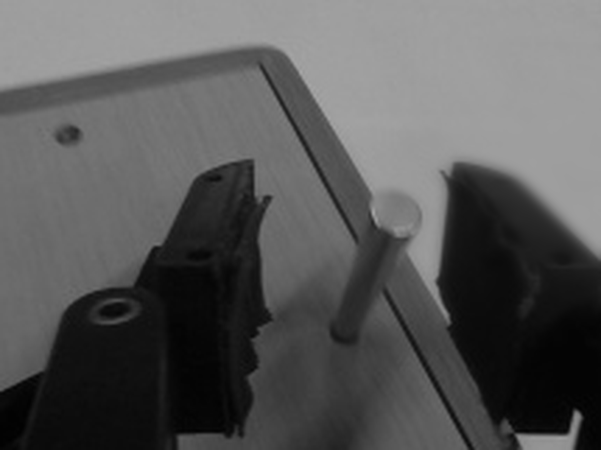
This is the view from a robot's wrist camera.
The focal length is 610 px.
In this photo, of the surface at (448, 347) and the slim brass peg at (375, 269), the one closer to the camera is the slim brass peg at (375, 269).
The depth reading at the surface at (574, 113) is 199 millimeters.
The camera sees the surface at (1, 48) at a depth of 188 millimeters.
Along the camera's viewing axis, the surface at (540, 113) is 198 millimeters out.
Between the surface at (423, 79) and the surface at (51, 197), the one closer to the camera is the surface at (51, 197).
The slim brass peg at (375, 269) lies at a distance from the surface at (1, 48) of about 153 millimeters.
